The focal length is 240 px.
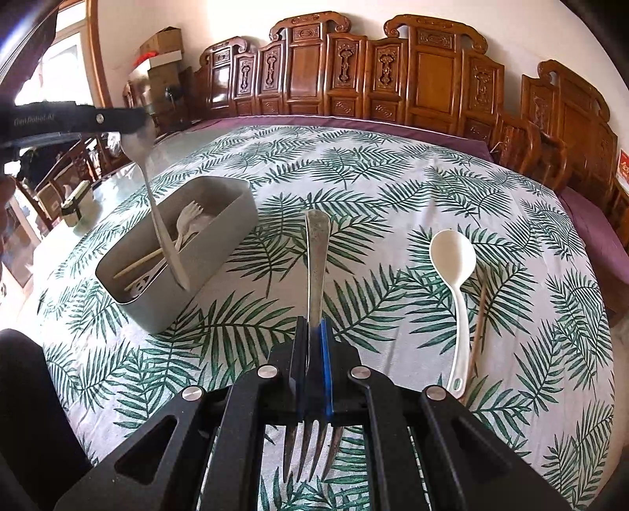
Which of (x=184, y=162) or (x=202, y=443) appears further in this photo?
(x=184, y=162)

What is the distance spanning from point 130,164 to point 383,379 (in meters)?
1.007

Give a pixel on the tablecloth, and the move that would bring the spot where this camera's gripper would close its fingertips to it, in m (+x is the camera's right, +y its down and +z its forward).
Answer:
(393, 189), offset (0.120, -0.152, 0.213)

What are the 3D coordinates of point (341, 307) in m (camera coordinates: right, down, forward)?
(0.025, 0.037, 0.212)

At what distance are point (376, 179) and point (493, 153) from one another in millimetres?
805

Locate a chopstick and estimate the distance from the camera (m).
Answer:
(479, 327), 0.180 m

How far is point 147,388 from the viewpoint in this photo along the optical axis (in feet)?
0.527

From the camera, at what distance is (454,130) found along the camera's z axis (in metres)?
0.862

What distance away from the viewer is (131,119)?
4.33 inches

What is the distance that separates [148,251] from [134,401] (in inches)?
7.62

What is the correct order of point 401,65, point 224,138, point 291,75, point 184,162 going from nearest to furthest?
point 184,162
point 224,138
point 401,65
point 291,75

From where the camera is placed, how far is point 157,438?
4.6 cm

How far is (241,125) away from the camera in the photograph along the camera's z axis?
1145 millimetres

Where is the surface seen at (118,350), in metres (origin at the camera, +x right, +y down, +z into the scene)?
(-0.209, 0.091, 0.185)

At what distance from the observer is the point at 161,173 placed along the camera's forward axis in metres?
0.499

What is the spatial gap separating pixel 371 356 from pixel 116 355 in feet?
0.839

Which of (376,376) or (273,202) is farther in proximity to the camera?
(273,202)

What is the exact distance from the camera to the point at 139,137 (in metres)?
0.120

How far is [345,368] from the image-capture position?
0.084 m
